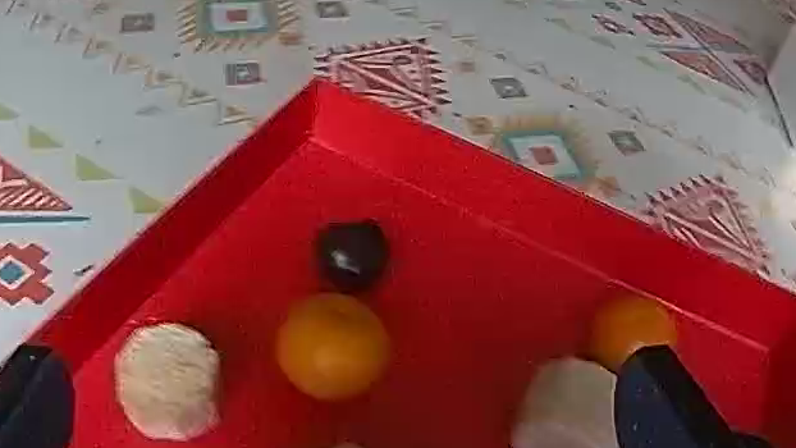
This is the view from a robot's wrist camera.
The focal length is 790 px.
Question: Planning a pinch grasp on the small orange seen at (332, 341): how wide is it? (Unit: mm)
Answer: 35 mm

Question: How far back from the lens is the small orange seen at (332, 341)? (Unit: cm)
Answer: 23.9 cm

